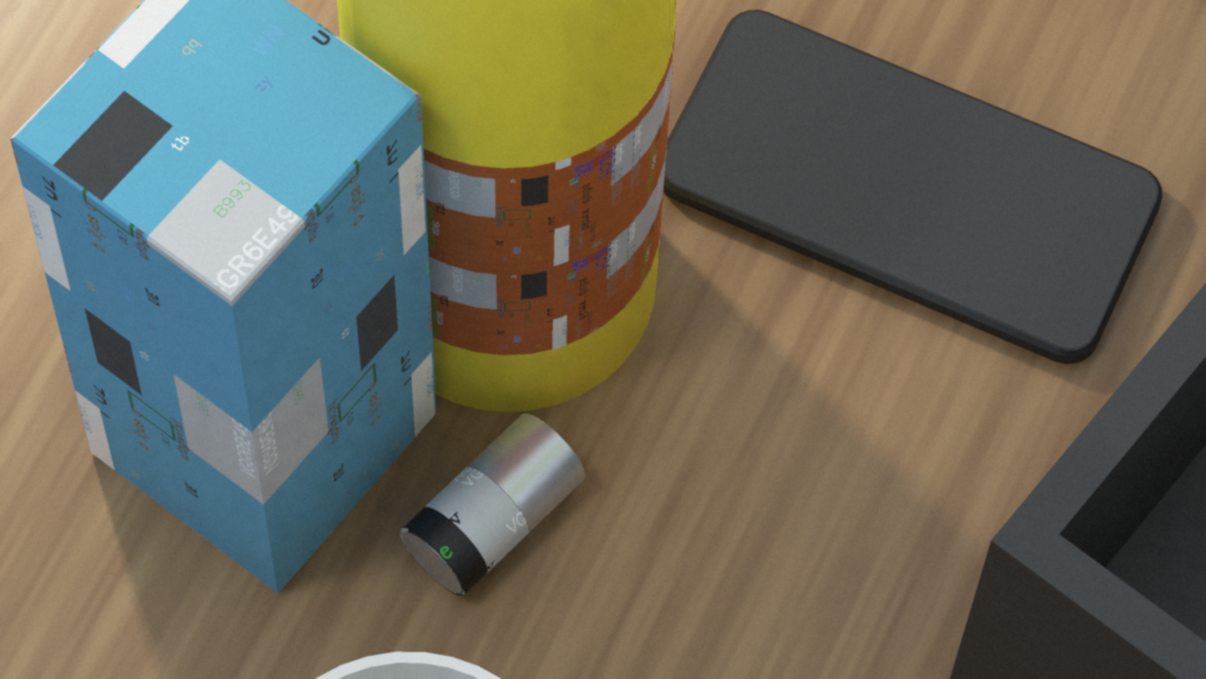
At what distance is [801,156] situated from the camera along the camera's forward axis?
1.154 m

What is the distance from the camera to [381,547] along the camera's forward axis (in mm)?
1107

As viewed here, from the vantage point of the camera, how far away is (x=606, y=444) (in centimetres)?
112.2

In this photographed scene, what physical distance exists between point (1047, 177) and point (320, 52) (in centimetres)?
28.7

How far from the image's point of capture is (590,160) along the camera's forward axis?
0.993 meters

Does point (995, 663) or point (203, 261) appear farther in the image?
point (995, 663)

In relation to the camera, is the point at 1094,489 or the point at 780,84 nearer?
the point at 1094,489

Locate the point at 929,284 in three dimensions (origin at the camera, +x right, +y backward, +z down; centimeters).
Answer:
(9.7, -113.6, -1.6)

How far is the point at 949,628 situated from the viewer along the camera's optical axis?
3.607 ft

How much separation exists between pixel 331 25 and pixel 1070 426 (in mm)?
258

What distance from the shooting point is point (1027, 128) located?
115.9 centimetres

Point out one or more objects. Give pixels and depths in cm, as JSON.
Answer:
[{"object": "battery", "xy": [493, 504], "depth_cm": 108.5}]

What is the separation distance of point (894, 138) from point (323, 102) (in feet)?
0.864

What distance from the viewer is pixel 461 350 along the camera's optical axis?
3.579 ft

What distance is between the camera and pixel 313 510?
108.0cm

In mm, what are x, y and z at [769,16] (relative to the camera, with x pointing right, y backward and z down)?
(51, -1174, -99)

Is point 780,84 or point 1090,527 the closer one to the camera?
point 1090,527

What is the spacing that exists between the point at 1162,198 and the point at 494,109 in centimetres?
28.3
